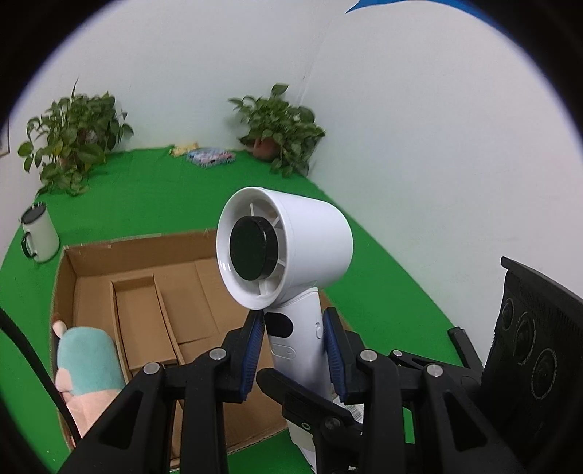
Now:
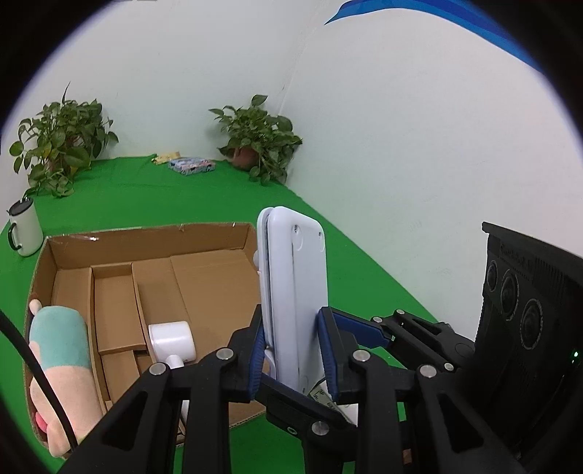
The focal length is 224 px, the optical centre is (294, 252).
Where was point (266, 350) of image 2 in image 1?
moved
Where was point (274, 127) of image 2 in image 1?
[296, 118]
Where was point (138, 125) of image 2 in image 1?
[154, 117]
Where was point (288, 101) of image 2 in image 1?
[309, 91]
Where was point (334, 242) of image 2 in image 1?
[356, 240]
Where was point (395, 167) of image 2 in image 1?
[421, 167]
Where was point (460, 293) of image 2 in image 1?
[478, 300]
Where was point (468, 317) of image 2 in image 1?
[483, 324]
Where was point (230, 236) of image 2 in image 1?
hidden
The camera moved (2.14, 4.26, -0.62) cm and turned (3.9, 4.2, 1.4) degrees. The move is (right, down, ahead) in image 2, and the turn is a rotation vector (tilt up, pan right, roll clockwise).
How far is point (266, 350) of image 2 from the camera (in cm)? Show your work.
Same point in image 1: it moved, so can't triangulate
Depth: about 10.0 cm
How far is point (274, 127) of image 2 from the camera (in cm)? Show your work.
Same point in image 1: (296, 118)
Lens distortion: too large to triangulate
Depth: about 97.7 cm
